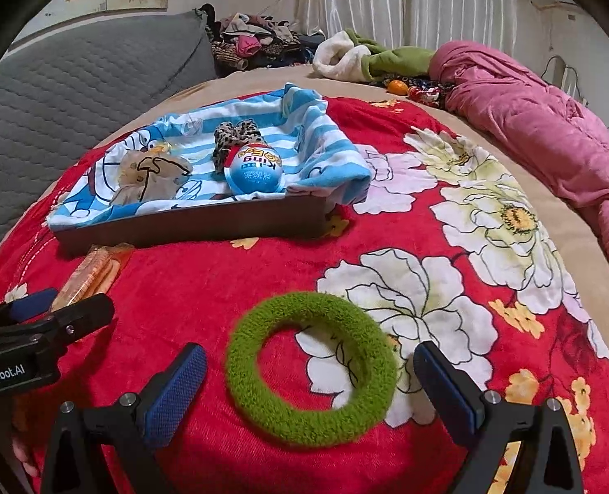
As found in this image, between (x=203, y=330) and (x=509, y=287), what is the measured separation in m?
0.197

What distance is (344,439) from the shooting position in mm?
73

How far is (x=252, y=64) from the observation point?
1.353m

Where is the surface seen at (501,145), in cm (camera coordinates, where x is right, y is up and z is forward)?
(39.8, 22.1, 37.0)

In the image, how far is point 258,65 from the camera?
1376 millimetres

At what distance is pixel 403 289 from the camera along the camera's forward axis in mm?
137

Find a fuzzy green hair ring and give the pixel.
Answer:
(311, 364)

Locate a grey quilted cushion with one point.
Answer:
[88,87]

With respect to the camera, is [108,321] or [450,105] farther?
[450,105]

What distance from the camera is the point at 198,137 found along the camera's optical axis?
0.333 m

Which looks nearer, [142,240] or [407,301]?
[407,301]

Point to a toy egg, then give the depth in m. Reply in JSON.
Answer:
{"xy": [255, 169], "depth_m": 0.183}

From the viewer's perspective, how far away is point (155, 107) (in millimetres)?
766

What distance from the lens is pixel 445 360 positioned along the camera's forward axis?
0.273 ft

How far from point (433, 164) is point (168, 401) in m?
0.318

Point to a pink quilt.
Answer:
(561,128)

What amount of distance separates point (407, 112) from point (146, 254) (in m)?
0.418

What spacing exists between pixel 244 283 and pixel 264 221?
4.9 centimetres

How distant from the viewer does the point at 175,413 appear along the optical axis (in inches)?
2.74

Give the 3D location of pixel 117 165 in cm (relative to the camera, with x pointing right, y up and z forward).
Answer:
(-26.2, 12.3, 27.1)

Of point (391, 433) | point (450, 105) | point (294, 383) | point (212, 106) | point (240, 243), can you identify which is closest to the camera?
point (391, 433)

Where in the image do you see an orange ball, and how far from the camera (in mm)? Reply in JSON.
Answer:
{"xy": [397, 86], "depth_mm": 629}
